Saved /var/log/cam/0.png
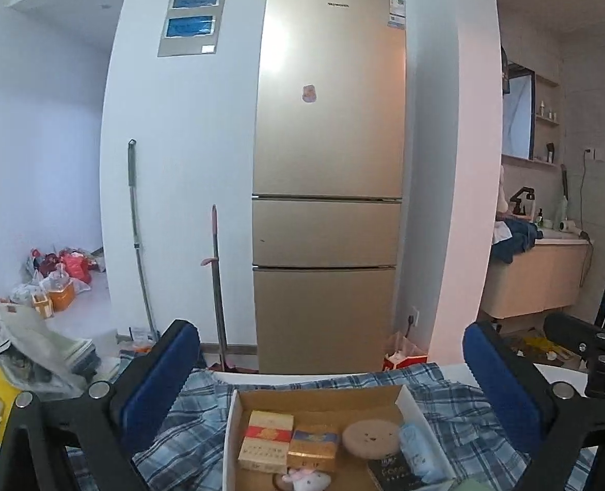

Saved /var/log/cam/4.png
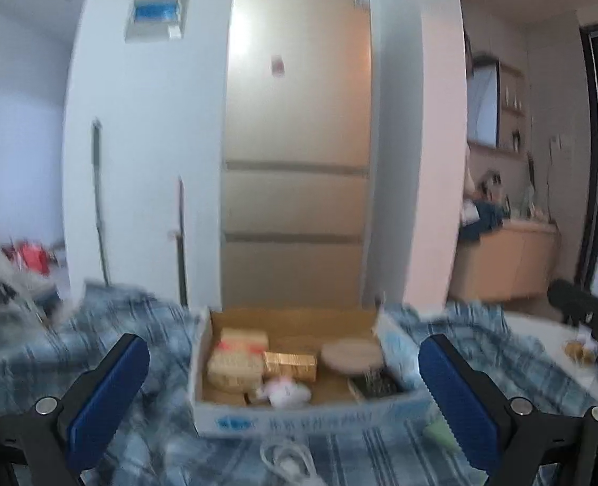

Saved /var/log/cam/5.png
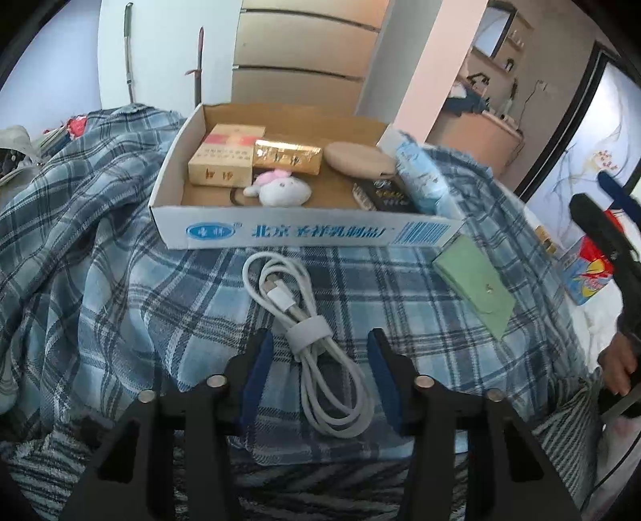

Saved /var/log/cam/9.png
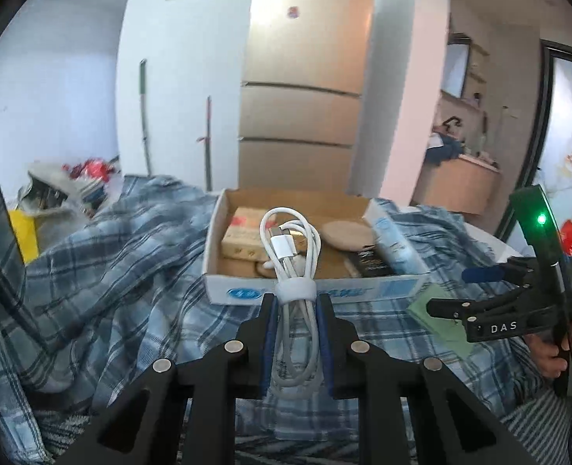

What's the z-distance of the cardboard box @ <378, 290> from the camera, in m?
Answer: 0.23
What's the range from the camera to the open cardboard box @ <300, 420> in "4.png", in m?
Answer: 0.25
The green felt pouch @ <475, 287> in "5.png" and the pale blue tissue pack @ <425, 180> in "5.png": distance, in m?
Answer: 0.10
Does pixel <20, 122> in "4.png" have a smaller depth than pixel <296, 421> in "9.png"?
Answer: No.
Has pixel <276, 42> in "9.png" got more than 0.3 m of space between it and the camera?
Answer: Yes.
